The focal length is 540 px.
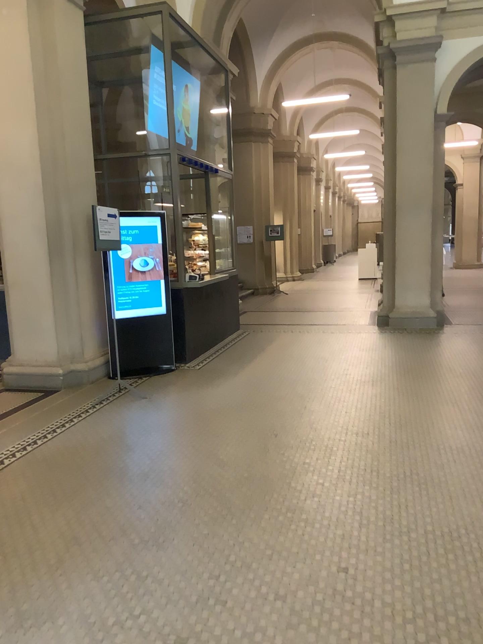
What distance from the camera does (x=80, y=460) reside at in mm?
3666

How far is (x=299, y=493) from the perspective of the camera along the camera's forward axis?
3.11 m

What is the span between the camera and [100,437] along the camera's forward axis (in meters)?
4.07

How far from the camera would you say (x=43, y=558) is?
2.56 metres

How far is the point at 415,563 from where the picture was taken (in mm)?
2402

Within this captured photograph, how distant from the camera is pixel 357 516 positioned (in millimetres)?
2830

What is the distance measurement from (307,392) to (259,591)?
281cm

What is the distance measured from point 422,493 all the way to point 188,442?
167 cm

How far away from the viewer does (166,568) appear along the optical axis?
243cm

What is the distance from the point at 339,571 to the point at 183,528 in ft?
2.75

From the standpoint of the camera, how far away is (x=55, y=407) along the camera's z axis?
4.86 metres

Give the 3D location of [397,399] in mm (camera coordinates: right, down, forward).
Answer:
(1342, 692, 4641)

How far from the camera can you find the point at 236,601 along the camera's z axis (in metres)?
2.20

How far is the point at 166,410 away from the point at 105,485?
1.43 metres

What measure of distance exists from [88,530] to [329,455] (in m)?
1.63

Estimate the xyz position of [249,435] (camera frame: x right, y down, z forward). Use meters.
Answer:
(0.05, 0.87, 4.03)

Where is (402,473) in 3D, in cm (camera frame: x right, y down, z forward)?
(99, 94, 331)
